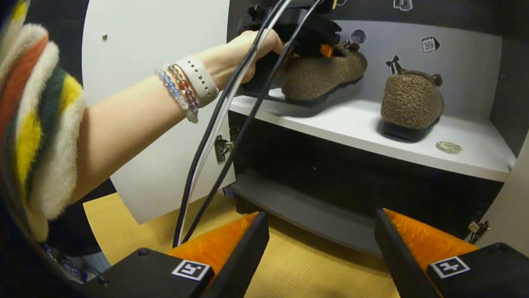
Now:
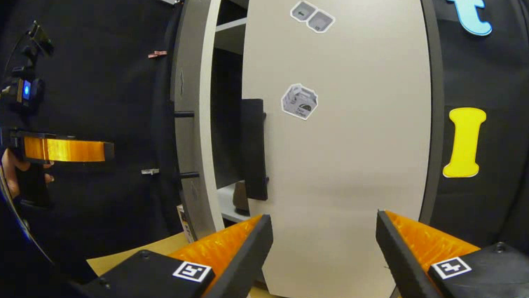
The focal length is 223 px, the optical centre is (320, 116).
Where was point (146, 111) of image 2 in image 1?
hidden
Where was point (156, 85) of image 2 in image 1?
hidden
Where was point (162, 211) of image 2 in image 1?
hidden
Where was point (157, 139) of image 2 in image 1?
hidden
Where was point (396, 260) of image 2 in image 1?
on the gripper
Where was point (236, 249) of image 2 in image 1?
on the gripper
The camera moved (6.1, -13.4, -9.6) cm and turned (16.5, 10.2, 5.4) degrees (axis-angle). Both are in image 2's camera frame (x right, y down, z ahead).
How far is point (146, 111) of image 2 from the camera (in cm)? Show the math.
In image 1: hidden, so can't triangulate
Depth by eye ≈ 73.1 cm
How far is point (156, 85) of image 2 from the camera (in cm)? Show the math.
In image 1: hidden, so can't triangulate
Depth by eye ≈ 77.4 cm
